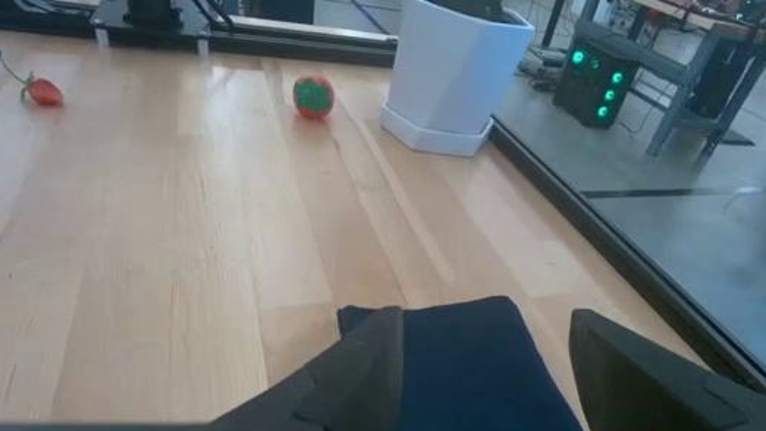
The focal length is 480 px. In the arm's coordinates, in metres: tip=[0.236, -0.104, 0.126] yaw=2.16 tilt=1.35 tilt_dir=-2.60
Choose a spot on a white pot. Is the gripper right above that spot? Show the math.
White pot: pixel (460, 52)
Going straight down, the gripper lands: below the picture
Offset right in the picture ≈ 0.011 m
Offset up in the picture ≈ 0.404 m
Picture right, in the arm's axes = (cos(yaw), sin(yaw)) = (cos(2.16), sin(2.16)) = (-0.556, 0.831)
Picture up, in the arm's axes = (-sin(yaw), cos(yaw)) = (-0.831, -0.556)
Move = offset right × picture right + offset up × picture up = 0.011 × (-0.556, 0.831) + 0.404 × (-0.831, -0.556) = (-0.342, -0.215) m
New position = tip + move = (0.236, -0.104) + (-0.342, -0.215) = (-0.106, -0.319) m
Distance to move = √((-0.342)² + (-0.215)²) = 0.404 m
Lined up (within 0.02 m)? 0.404 ≥ 0.02, so no
